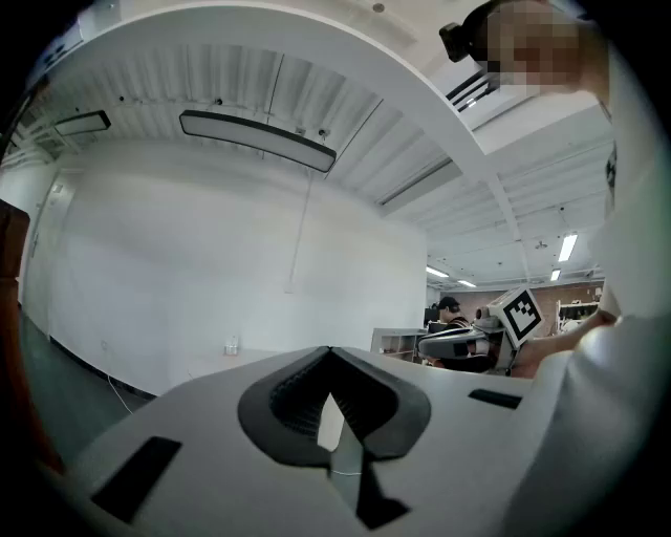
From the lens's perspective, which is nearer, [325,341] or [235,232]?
[235,232]

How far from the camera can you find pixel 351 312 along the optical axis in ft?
5.37

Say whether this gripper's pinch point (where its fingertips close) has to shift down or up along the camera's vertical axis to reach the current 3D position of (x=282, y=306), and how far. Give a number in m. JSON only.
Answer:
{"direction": "down", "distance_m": 0.280}

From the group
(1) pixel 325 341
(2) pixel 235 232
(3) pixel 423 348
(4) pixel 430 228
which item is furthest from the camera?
(4) pixel 430 228

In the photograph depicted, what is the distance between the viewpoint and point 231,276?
46.90 inches

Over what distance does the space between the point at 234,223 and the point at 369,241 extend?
1454 mm

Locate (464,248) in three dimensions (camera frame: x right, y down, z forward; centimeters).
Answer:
(271.1, -44.8, 275.7)

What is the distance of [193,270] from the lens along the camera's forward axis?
3.457 feet

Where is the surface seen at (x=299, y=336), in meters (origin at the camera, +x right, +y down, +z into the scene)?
(-0.332, 0.616, 1.372)

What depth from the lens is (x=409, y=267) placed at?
83.99 inches

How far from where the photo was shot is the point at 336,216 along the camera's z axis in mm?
1706

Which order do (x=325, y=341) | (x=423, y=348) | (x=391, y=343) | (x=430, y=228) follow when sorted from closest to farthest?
(x=423, y=348) < (x=325, y=341) < (x=391, y=343) < (x=430, y=228)

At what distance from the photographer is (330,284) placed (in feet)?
5.17

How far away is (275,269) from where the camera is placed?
1.36m

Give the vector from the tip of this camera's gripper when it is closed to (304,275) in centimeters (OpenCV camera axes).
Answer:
(-29.9, 0.3, 136.1)

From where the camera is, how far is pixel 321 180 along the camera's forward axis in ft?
5.54

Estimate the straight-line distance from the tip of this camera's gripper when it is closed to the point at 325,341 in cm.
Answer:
151.3

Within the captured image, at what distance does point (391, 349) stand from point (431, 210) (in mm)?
1916

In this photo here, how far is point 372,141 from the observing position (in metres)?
1.15

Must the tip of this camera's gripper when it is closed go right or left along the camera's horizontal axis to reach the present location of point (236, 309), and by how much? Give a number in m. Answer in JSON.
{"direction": "left", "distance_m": 0.834}

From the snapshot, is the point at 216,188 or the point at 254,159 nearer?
the point at 216,188

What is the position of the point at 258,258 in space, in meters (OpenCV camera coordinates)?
(-0.677, -0.095, 1.309)

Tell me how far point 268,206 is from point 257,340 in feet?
4.05

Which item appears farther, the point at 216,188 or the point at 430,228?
the point at 430,228

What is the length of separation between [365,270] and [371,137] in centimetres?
132.7

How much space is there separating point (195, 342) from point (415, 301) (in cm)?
257.1

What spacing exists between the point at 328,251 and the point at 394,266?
3.096 ft
